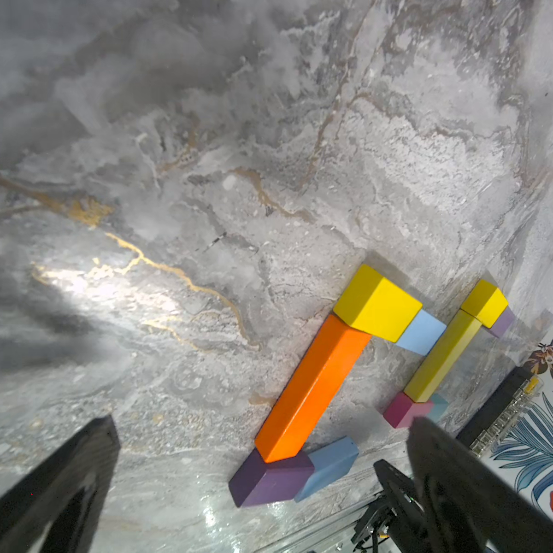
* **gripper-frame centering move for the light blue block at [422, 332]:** right by 4 inches and down by 2 inches
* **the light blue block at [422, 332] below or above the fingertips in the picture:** above
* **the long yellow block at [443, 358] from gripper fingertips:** 10 inches
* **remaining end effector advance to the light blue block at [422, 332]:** 4 inches
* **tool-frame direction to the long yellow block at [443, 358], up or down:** down
